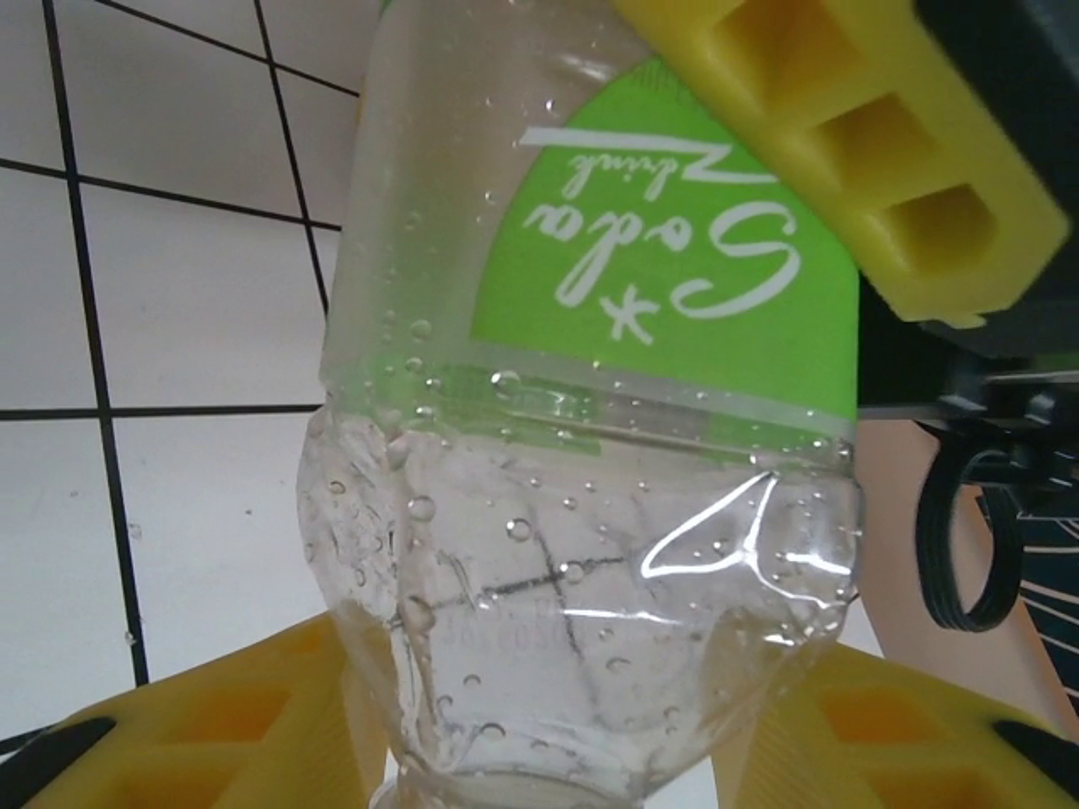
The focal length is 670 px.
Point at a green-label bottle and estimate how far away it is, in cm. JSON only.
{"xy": [590, 422], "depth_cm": 5.6}
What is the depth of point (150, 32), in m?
0.311
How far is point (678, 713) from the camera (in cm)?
6.0
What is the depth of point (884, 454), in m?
0.667
